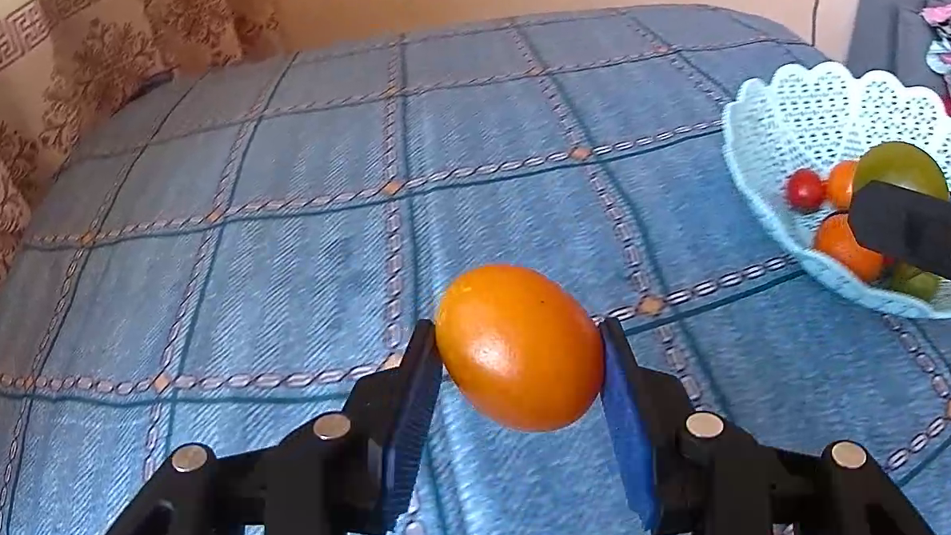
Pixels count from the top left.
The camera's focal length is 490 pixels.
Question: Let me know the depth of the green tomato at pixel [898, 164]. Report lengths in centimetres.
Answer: 10.9 centimetres

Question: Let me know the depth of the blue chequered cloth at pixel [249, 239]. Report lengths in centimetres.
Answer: 27.3 centimetres

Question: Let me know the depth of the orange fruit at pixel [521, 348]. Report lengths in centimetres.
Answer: 10.2 centimetres

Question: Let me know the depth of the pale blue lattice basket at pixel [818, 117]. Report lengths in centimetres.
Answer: 30.1 centimetres

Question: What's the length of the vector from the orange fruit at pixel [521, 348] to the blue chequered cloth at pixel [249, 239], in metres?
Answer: 0.239 metres

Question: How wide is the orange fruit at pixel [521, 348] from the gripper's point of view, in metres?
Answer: 0.043 metres

